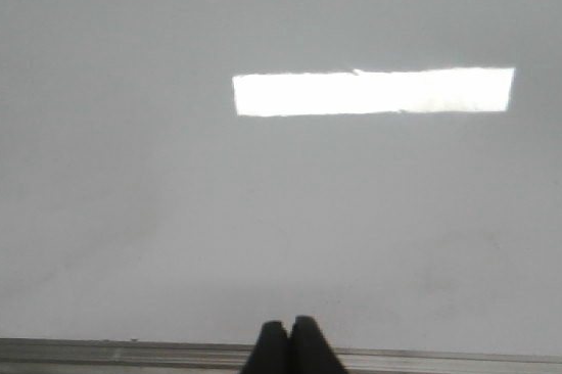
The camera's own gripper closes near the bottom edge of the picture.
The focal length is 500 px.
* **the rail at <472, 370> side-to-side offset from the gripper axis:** Right: 8 cm.
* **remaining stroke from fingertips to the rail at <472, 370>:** 9 cm.
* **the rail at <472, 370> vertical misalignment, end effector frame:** Down: 7 cm.
